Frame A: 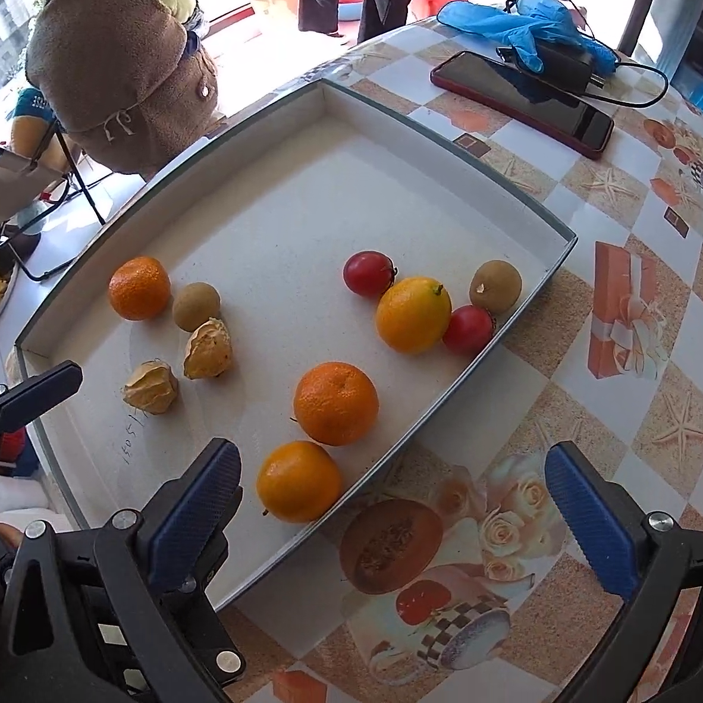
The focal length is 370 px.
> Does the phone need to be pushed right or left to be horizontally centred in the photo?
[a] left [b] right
a
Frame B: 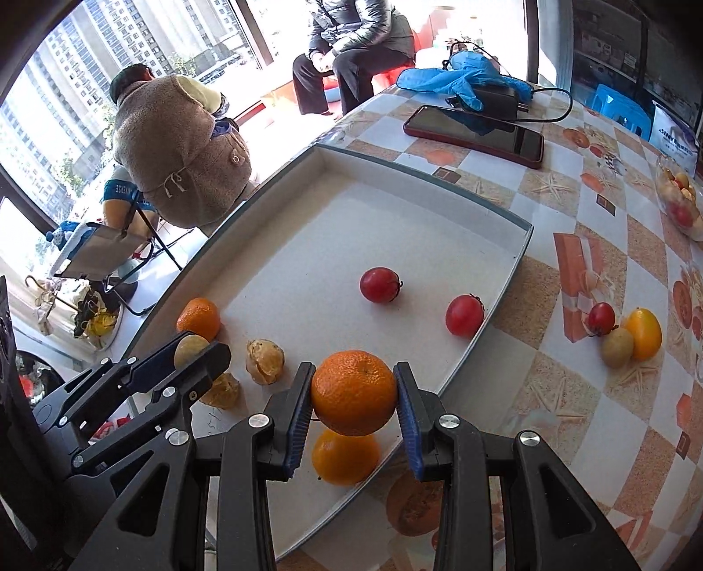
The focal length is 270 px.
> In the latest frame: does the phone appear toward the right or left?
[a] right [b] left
a
